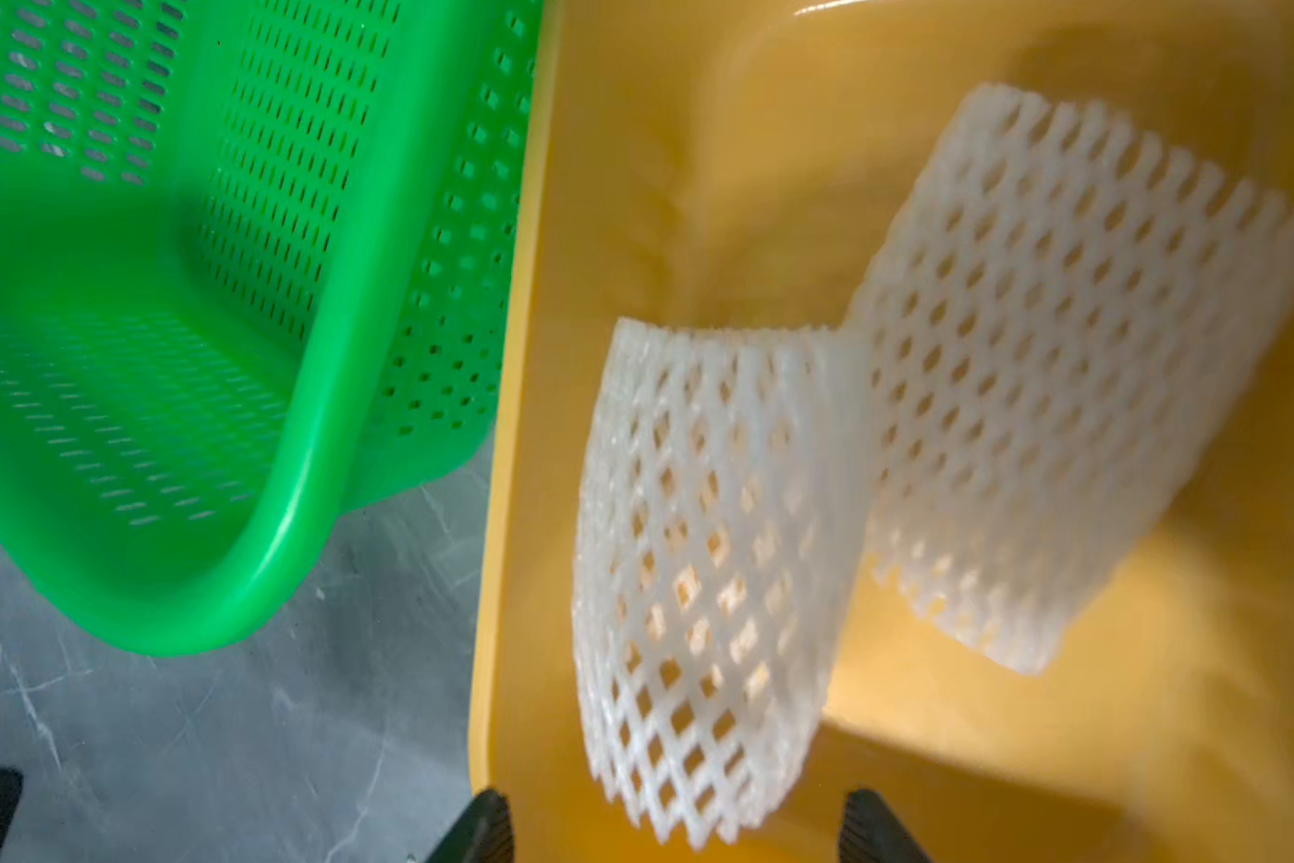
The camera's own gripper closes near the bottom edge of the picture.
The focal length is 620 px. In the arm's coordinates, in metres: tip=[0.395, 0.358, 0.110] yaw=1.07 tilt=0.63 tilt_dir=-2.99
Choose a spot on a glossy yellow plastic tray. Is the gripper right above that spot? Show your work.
Glossy yellow plastic tray: pixel (1187, 810)
Spot straight below the gripper: (714, 757)
Error right in the picture ≈ 0.090 m
Error up in the picture ≈ -0.019 m
Picture right, in the arm's axes = (cos(yaw), sin(yaw)) = (cos(1.07), sin(1.07)) = (0.480, 0.877)
Picture up, in the arm's axes = (-sin(yaw), cos(yaw)) = (-0.877, 0.480)
Move = error right * picture right + error up * picture up = 0.090 * (0.480, 0.877) + (-0.019) * (-0.877, 0.480) = (0.060, 0.070) m
Target = tip + move = (0.395, 0.358) + (0.060, 0.070) = (0.455, 0.428) m
Length of the move = sqrt(0.060^2 + 0.070^2) = 0.092 m
Lined up (within 0.02 m)? 0.092 >= 0.02, so no
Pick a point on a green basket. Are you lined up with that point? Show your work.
Green basket: pixel (164, 154)
Spot straight below the gripper: (714, 757)
Error right in the picture ≈ -0.268 m
Error up in the picture ≈ 0.181 m
Picture right, in the arm's axes = (cos(yaw), sin(yaw)) = (cos(1.07), sin(1.07)) = (0.480, 0.877)
Picture up, in the arm's axes = (-sin(yaw), cos(yaw)) = (-0.877, 0.480)
Move = error right * picture right + error up * picture up = -0.268 * (0.480, 0.877) + 0.181 * (-0.877, 0.480) = (-0.287, -0.148) m
Target = tip + move = (0.395, 0.358) + (-0.287, -0.148) = (0.108, 0.210) m
Length of the move = sqrt((-0.287)^2 + (-0.148)^2) = 0.323 m
Lined up (within 0.02 m)? 0.323 >= 0.02, so no
